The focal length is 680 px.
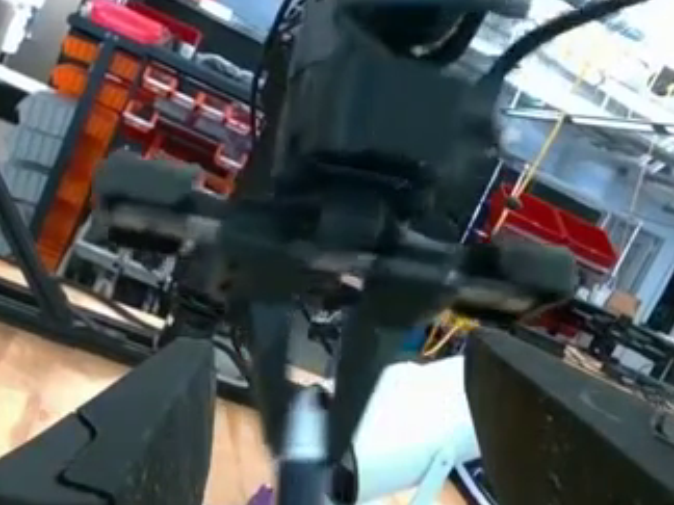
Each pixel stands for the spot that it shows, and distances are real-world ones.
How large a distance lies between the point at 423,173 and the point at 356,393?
0.274 feet

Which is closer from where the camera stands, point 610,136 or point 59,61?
point 59,61

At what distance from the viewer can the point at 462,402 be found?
1.908 feet

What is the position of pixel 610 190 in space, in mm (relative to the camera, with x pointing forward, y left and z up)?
(5425, -2116, 491)

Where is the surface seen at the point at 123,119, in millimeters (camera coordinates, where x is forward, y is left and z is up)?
(2282, 747, 466)

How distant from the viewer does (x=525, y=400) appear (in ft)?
0.29

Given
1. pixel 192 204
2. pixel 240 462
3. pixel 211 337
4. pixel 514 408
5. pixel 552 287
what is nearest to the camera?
pixel 514 408

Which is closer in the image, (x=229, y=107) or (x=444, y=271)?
(x=444, y=271)

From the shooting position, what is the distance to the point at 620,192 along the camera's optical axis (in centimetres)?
543.0

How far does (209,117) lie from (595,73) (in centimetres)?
382.2

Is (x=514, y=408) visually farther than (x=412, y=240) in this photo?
No

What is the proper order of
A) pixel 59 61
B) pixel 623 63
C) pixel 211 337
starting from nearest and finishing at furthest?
pixel 211 337 < pixel 59 61 < pixel 623 63

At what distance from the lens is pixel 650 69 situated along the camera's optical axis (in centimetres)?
515.8

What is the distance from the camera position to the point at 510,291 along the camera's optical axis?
0.26 m

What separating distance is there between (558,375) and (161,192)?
171mm

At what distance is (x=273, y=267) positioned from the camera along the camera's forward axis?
23.3 centimetres

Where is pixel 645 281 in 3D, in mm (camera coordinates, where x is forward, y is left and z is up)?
(5203, -2279, -212)

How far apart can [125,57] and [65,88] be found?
0.30 m

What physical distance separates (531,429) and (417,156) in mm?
135

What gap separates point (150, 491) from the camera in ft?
0.23

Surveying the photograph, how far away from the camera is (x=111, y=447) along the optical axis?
6.5 cm

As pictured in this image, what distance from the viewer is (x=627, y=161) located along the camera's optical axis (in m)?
5.40

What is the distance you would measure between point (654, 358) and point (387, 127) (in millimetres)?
4139
